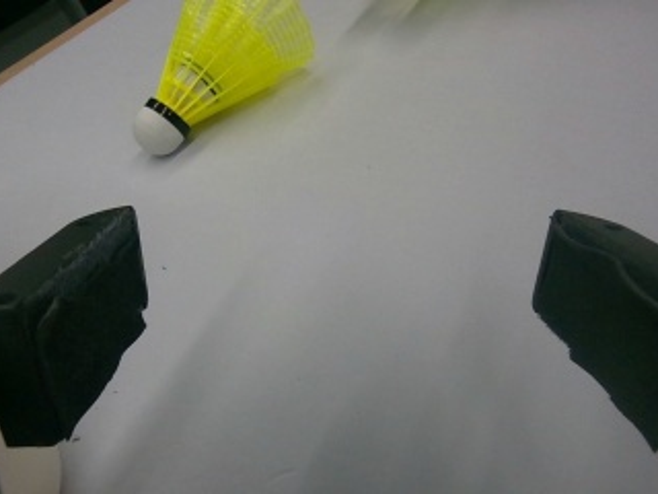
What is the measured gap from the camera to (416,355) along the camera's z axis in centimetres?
14.1

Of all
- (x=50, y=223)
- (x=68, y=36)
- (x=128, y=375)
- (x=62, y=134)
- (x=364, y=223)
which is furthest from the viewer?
(x=68, y=36)

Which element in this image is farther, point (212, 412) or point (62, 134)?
point (62, 134)

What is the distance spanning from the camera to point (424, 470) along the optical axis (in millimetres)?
119

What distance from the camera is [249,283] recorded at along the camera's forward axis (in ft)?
0.56

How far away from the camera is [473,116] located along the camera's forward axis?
21.4 cm

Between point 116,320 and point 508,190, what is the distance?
15.2 cm

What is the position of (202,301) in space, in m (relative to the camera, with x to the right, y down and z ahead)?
(-0.049, 0.021, 0.169)

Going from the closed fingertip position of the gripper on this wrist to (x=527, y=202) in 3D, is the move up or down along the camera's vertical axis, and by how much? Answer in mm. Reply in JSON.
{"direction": "up", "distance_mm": 23}

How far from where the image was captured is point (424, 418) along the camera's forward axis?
12.7cm

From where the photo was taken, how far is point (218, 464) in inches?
5.06

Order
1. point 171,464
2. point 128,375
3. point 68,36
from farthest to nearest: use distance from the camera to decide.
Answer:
point 68,36 → point 128,375 → point 171,464

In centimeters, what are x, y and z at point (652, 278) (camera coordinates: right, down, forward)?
(4.8, 0.5, 6.9)

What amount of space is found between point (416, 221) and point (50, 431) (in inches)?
5.53

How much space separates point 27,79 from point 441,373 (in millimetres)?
404

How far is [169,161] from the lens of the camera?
23.7 cm

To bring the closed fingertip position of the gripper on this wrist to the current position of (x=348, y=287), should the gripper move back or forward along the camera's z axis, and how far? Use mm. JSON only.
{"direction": "forward", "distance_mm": 50}

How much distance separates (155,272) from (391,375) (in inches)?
4.23

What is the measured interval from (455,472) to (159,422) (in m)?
0.09

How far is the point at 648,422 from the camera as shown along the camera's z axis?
7.1cm

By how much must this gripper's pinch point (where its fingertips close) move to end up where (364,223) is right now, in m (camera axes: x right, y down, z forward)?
(0.009, -0.016, 0.069)

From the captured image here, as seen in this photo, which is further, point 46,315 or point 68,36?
point 68,36

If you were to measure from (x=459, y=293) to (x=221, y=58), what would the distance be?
17.0cm

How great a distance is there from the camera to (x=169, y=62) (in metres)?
0.23

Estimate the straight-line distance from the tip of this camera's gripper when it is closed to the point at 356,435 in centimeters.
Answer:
5.0

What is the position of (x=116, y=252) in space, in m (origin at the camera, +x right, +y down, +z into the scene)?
(-0.040, 0.001, 0.082)

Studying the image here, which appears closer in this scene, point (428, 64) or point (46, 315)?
point (46, 315)
